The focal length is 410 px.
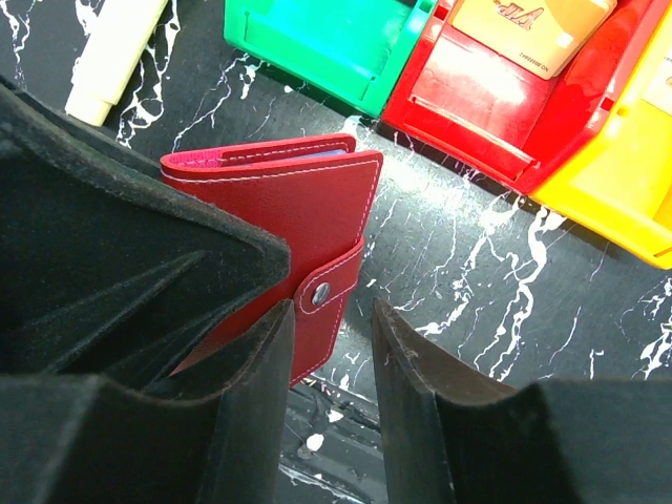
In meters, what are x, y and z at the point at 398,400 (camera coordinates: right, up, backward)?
(0.012, -0.027, -0.078)

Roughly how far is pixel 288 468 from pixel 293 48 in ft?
1.078

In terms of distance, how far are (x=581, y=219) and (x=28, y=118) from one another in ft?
1.059

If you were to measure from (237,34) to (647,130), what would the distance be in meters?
0.313

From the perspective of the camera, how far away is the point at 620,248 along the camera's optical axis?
32.9 cm

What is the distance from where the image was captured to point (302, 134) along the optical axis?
31.8cm

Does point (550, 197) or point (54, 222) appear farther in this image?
point (550, 197)

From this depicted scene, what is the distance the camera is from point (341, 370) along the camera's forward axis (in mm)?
339

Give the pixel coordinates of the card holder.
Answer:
(285, 210)

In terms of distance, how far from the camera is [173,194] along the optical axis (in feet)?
0.281

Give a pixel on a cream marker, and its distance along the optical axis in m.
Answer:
(110, 54), 0.285 m

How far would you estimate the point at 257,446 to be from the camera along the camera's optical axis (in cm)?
7.8

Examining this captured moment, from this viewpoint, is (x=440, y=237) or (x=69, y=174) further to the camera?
(x=440, y=237)

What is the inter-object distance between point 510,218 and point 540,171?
58 mm

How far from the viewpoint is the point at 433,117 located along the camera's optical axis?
272mm

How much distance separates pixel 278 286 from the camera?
13.9 cm

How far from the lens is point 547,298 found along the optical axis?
1.095 feet

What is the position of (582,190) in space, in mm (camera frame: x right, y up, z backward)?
(166, 44, -275)

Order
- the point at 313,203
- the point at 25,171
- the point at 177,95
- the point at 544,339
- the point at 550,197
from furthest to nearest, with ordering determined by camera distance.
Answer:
the point at 544,339 > the point at 177,95 > the point at 550,197 > the point at 313,203 > the point at 25,171
